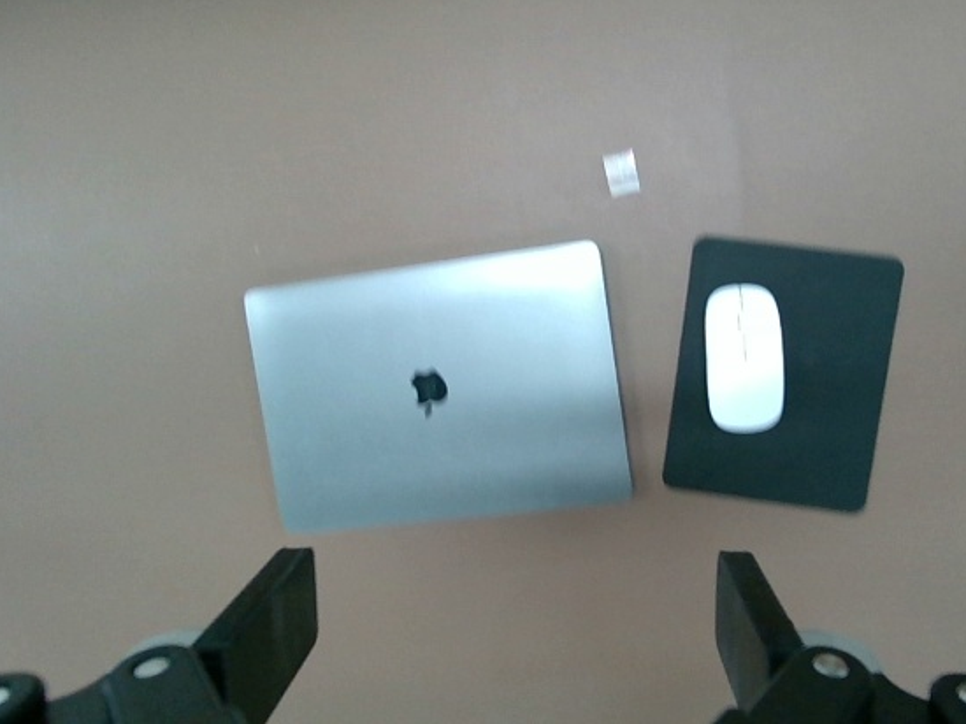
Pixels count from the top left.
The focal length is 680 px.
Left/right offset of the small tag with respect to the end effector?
right: 5.6 centimeters

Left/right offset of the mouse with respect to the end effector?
right: 15.0 centimeters

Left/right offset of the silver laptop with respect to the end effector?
left: 8.3 centimeters

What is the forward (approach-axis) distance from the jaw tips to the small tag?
about 38.7 centimeters

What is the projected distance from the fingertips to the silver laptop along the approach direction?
about 38.9 centimeters

